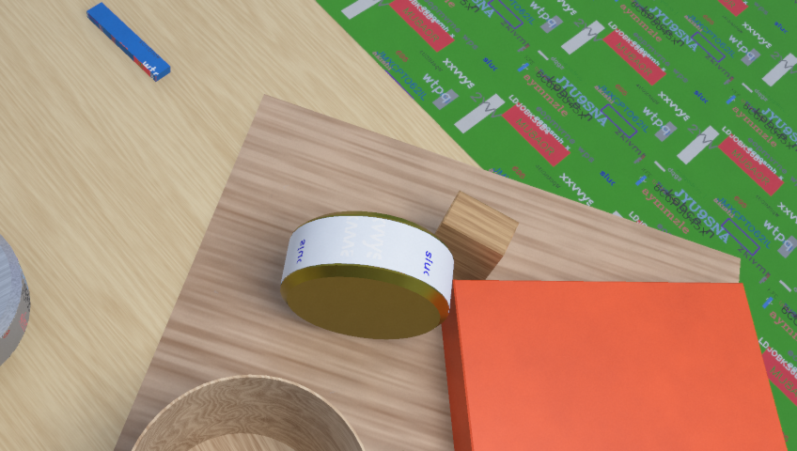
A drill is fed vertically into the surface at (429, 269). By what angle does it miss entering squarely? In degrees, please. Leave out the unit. 35
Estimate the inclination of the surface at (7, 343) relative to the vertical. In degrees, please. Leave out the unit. 0
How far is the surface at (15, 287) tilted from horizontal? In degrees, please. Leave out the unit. 44
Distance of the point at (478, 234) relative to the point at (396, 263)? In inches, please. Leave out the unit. 2.8
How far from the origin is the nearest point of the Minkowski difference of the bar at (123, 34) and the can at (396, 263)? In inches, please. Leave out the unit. 5.7
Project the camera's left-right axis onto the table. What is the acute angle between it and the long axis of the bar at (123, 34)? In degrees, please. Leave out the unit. 42
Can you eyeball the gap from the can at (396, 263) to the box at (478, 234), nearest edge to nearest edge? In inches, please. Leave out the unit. 0.6
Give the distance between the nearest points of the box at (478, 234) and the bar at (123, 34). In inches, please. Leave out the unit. 7.3
